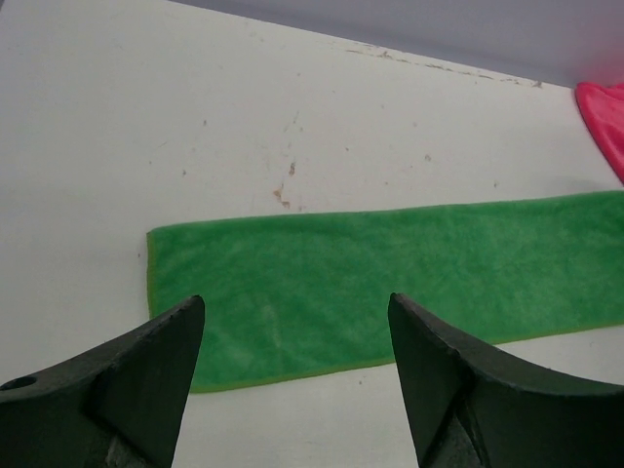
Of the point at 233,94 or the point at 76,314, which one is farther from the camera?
the point at 233,94

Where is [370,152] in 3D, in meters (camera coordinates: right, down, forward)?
(0.059, -0.095, 0.425)

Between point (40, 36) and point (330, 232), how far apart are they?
355 millimetres

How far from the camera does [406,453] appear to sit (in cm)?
32.3

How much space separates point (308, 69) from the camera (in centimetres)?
44.7

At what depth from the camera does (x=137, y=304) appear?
316 mm

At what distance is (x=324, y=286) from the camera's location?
35.4 centimetres

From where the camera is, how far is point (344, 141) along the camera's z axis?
16.60 inches

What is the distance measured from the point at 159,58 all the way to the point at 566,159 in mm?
514

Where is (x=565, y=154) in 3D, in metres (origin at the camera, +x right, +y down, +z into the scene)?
(0.326, -0.109, 0.497)

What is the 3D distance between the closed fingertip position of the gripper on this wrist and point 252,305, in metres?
0.194

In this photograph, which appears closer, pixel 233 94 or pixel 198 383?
pixel 198 383

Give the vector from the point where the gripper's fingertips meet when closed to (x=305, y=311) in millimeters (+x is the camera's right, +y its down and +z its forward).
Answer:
(-3, 42, 193)

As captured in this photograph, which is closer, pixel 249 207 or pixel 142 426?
pixel 142 426

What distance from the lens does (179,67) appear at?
0.407m

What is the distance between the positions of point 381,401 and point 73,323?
0.869 ft

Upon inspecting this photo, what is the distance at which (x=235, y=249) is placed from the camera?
34.9 cm

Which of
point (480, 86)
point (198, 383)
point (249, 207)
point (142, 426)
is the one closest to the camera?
point (142, 426)

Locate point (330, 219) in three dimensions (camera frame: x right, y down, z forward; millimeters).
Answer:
(12, -17, 383)

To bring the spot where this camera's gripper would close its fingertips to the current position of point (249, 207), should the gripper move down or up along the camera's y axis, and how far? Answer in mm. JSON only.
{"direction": "up", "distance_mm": 53}

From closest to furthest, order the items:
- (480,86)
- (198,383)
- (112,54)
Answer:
(198,383) → (112,54) → (480,86)

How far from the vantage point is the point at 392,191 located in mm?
413

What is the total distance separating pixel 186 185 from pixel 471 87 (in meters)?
0.387

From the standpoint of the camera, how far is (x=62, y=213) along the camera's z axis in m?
0.328

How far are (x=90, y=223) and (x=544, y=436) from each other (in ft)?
1.192

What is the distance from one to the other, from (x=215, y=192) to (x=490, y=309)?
11.78 inches

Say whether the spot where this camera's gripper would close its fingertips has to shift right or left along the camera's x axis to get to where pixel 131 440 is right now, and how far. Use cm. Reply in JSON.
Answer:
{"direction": "left", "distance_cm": 3.5}
